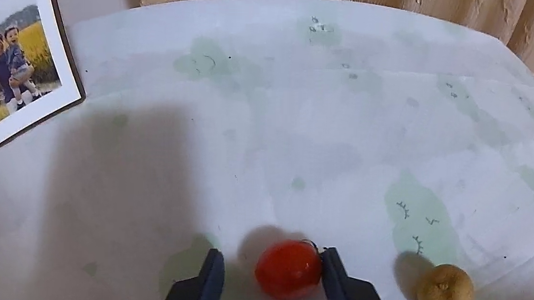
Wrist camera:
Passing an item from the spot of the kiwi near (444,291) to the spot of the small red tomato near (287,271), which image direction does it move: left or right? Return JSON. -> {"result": "left"}
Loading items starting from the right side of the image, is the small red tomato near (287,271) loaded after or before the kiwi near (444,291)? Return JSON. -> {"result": "after"}
